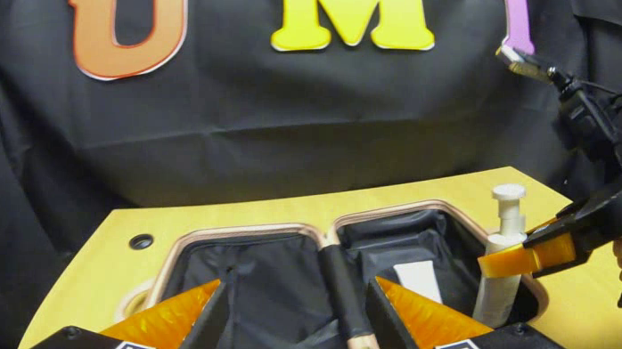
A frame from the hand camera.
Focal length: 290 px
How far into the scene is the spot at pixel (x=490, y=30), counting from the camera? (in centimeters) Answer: 49.1 cm
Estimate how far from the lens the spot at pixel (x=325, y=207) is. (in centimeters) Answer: 56.0 cm
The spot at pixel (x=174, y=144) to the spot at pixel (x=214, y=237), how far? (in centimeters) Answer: 24.6 cm
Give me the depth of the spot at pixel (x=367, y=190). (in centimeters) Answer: 62.3 cm
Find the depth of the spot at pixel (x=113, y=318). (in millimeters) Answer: 251 mm
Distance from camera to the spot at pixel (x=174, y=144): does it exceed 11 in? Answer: yes
